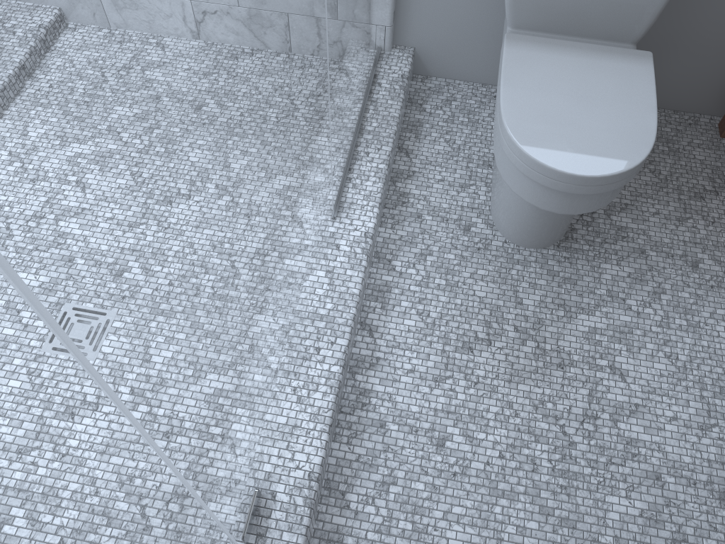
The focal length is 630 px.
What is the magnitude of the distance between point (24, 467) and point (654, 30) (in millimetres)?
2337

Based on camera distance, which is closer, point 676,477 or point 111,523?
point 676,477

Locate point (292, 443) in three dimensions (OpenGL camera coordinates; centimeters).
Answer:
(-15, -37, -134)

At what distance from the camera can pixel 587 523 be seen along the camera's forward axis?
136 centimetres

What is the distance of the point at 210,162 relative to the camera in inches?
79.9

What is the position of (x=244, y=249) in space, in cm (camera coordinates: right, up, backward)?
(-34, 6, -181)

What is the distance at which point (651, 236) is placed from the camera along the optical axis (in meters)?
1.79

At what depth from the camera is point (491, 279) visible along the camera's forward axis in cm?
170

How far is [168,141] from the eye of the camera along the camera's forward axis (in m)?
2.16

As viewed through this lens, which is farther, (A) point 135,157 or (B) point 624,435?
(A) point 135,157

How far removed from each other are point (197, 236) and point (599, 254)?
1.18 metres

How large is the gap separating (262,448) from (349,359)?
421 millimetres

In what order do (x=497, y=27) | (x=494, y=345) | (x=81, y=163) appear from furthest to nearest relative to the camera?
(x=81, y=163) → (x=497, y=27) → (x=494, y=345)

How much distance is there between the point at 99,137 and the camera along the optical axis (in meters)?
2.30

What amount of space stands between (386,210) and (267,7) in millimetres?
940

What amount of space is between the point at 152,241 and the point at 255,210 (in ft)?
1.27

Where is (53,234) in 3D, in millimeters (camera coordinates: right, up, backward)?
(-1091, 134, -2216)

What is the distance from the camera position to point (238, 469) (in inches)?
65.7

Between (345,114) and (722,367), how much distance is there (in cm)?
158

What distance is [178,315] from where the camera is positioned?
183 centimetres

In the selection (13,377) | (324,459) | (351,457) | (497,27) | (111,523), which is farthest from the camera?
(13,377)

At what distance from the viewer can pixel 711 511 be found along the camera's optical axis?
1.38 meters

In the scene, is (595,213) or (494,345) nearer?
(494,345)
